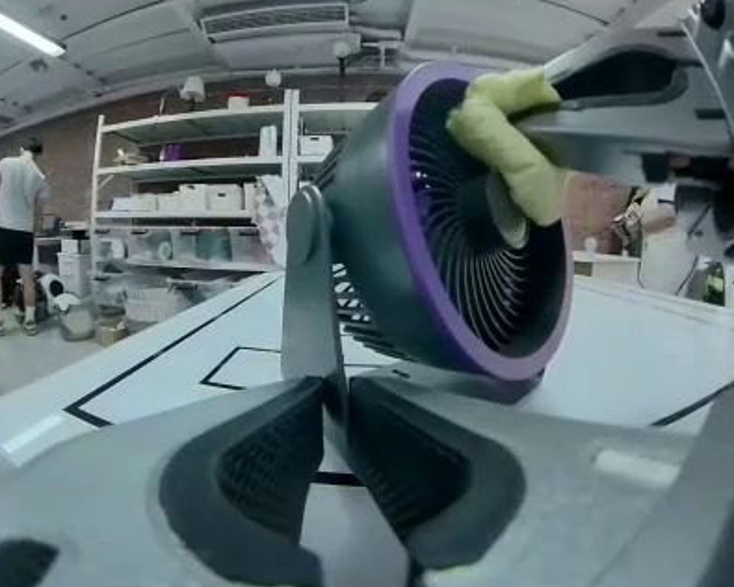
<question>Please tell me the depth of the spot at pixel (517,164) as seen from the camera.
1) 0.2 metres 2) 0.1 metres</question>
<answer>2</answer>
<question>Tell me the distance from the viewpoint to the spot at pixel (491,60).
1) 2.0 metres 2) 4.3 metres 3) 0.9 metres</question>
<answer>1</answer>
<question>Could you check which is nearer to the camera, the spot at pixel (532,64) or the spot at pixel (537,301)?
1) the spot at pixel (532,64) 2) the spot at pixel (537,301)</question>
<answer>2</answer>
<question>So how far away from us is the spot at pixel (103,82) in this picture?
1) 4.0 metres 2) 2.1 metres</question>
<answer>2</answer>
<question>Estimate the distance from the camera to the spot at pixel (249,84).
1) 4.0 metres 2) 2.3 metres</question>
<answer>2</answer>
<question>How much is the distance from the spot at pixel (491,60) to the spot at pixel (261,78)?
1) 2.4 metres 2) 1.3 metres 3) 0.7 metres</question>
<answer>1</answer>
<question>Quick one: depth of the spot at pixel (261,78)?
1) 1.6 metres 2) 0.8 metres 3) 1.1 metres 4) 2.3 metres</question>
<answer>4</answer>
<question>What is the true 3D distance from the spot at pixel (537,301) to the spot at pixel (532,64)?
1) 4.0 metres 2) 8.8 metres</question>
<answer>1</answer>
